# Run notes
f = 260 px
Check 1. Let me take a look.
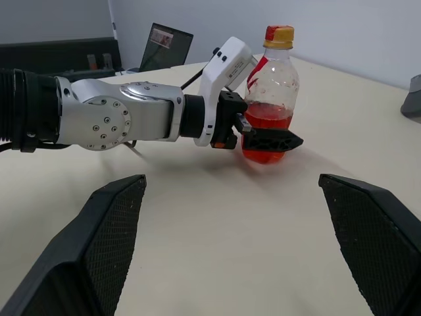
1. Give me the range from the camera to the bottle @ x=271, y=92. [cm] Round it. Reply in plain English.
In camera coordinates, the bottle @ x=271, y=92 has a depth of 28 cm.
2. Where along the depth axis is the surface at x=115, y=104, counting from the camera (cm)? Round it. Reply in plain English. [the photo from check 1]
Looking through the camera, the surface at x=115, y=104 is about 24 cm away.
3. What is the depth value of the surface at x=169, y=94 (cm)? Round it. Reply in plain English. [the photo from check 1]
The camera is separated from the surface at x=169, y=94 by 27 cm.
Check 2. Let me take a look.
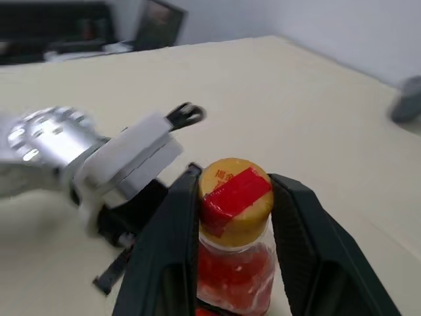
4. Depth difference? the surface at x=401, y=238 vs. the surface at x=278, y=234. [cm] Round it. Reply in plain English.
The surface at x=401, y=238 is farther from the camera than the surface at x=278, y=234 by 19 cm.
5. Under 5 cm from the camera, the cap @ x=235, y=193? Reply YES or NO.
NO
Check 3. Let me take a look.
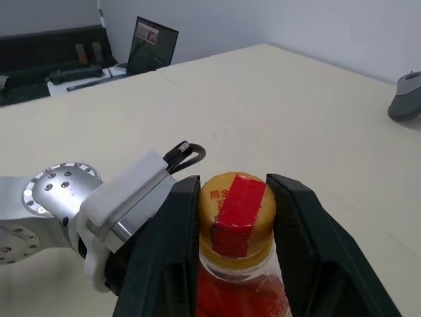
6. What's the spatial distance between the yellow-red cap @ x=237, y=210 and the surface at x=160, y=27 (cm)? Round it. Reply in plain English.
In the real scene, the yellow-red cap @ x=237, y=210 and the surface at x=160, y=27 are separated by 95 cm, point to point.
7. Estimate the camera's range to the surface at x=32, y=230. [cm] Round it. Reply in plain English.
The distance between the camera and the surface at x=32, y=230 comes out to 19 cm.
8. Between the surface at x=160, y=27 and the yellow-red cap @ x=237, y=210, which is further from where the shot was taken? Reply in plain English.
Seen from the camera, of the yellow-red cap @ x=237, y=210 and the surface at x=160, y=27 the further one is the surface at x=160, y=27.
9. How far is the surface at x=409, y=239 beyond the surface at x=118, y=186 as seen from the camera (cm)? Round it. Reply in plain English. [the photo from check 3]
The depth gap between the surface at x=118, y=186 and the farther surface at x=409, y=239 is 15 cm.
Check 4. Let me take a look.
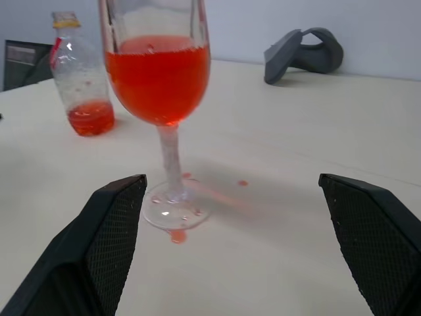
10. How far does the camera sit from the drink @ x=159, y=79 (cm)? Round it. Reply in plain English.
Along the camera's viewing axis, the drink @ x=159, y=79 is 15 cm out.
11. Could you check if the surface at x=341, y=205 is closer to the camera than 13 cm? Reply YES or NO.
YES
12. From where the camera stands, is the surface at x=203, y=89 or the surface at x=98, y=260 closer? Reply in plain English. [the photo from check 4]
Between the surface at x=203, y=89 and the surface at x=98, y=260, the one closer to the camera is the surface at x=98, y=260.
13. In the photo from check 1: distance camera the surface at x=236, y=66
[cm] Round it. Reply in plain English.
Relative to the camera, the surface at x=236, y=66 sits at a depth of 26 cm.
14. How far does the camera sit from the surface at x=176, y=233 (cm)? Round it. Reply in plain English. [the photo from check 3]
The image puts the surface at x=176, y=233 at a depth of 6 cm.
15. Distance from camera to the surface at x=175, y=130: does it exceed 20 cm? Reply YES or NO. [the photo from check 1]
YES
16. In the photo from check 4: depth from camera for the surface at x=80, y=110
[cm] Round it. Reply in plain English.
Looking through the camera, the surface at x=80, y=110 is about 36 cm away.
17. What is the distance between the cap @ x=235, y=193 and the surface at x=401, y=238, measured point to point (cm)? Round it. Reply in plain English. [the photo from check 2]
The surface at x=401, y=238 lies at a distance from the cap @ x=235, y=193 of about 28 cm.
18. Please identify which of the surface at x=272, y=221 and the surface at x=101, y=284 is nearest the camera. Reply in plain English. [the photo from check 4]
Checking the surface at x=272, y=221 against the surface at x=101, y=284, the one with less depth is the surface at x=101, y=284.
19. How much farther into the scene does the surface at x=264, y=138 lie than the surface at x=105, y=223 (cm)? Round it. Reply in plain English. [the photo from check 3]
Measured from the camera, the surface at x=264, y=138 sits behind the surface at x=105, y=223 by 31 cm.
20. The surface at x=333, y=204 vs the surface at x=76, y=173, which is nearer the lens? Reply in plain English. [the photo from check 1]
Depth-wise, of the surface at x=333, y=204 and the surface at x=76, y=173, the nearer is the surface at x=333, y=204.
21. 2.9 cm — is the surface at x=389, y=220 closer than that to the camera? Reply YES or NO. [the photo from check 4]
NO
